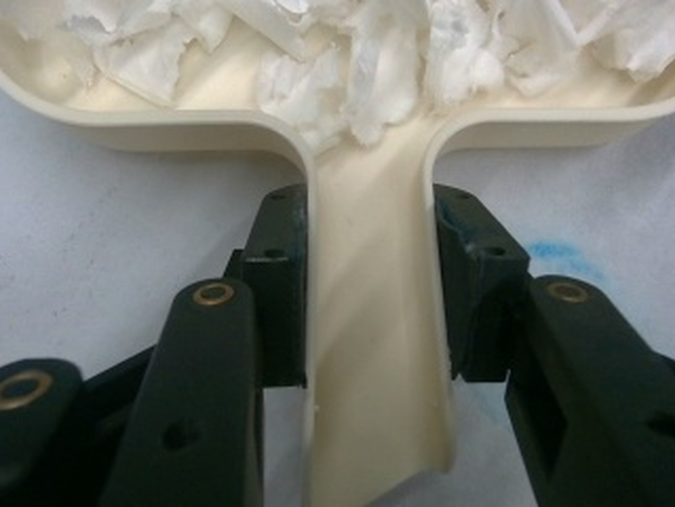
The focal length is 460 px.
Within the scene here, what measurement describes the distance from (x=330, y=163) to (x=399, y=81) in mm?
24

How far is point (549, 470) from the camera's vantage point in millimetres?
65

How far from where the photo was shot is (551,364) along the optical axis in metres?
0.06

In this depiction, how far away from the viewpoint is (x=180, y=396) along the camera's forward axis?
2.12 inches

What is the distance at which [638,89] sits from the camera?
102mm

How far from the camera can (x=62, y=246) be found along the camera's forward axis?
0.381 feet

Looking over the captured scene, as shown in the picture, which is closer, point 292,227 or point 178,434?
point 178,434

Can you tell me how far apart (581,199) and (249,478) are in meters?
0.11

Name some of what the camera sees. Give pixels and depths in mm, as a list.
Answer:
- cream dustpan [374, 349]: 93 mm

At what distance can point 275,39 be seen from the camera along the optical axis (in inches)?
4.04

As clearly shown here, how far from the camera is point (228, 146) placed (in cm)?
10.0

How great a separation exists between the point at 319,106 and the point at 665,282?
0.10m

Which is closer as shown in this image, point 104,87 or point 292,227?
point 292,227

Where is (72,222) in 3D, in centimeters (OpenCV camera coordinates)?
(-6.8, -0.8, 11.7)

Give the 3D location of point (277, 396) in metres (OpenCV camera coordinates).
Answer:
(-0.014, 0.033, 0.107)

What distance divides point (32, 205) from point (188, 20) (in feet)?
0.20

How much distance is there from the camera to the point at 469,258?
0.243 ft

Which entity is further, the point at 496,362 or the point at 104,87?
the point at 104,87
